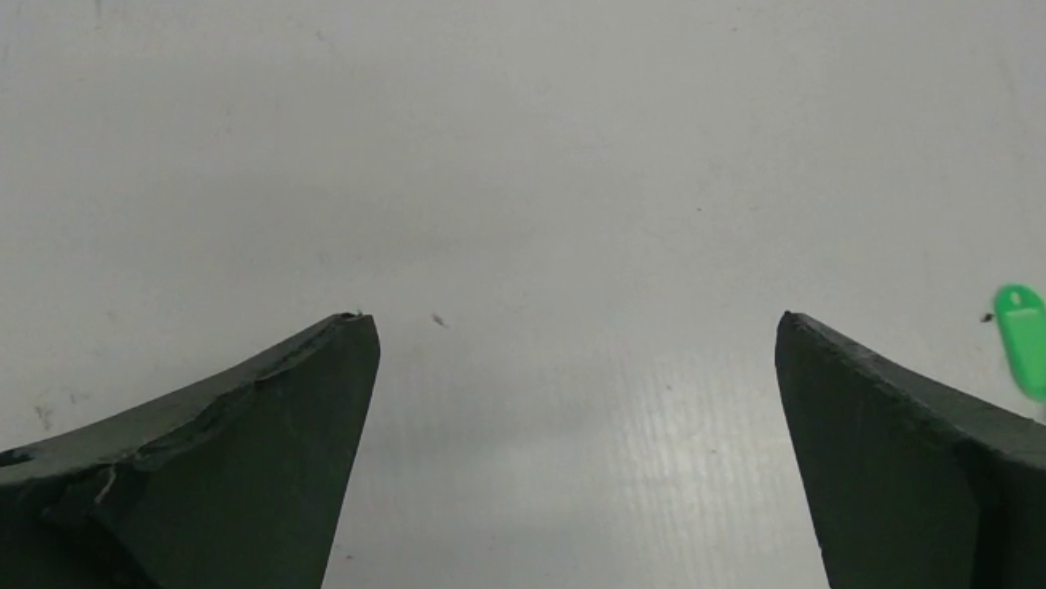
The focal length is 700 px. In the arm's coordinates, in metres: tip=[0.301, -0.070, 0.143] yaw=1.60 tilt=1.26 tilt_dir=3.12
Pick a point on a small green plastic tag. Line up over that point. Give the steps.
Small green plastic tag: at (1038, 366)
Where the gripper would land: (526, 412)
Error right in the picture ≈ 0.211 m
Error up in the picture ≈ 0.021 m
Picture right, in the arm's axes = (cos(yaw), sin(yaw)) = (cos(1.60), sin(1.60)) = (-0.029, 1.000)
Picture up, in the arm's axes = (-sin(yaw), cos(yaw)) = (-1.000, -0.029)
Move = error right × picture right + error up × picture up = 0.211 × (-0.029, 1.000) + 0.021 × (-1.000, -0.029) = (-0.027, 0.210) m
New position = tip + move = (0.301, -0.070) + (-0.027, 0.210) = (0.274, 0.140) m
Length of the move = √((-0.027)² + 0.210²) = 0.212 m
Lined up to begin with (within 0.02 m)? 0.212 ≥ 0.02, so no
